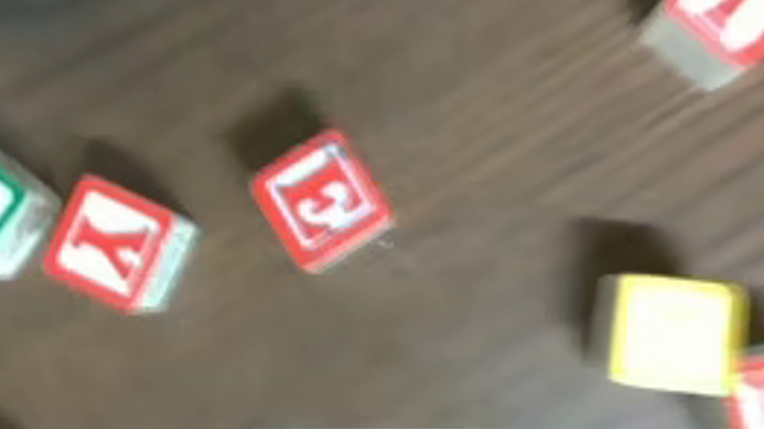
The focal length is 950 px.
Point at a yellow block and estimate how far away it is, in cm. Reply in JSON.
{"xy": [675, 316], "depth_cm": 26.3}
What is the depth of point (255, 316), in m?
0.299
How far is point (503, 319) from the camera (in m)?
0.296
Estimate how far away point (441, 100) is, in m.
0.302
